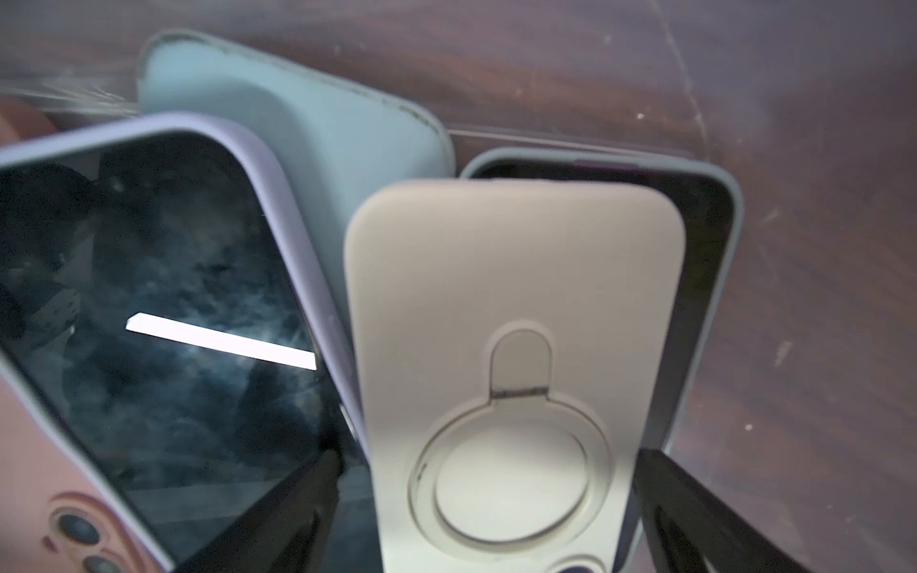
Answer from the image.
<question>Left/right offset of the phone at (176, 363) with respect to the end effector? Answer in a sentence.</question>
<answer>Laterally, the phone at (176, 363) lies away from the gripper tips by 0.074 m to the left.</answer>
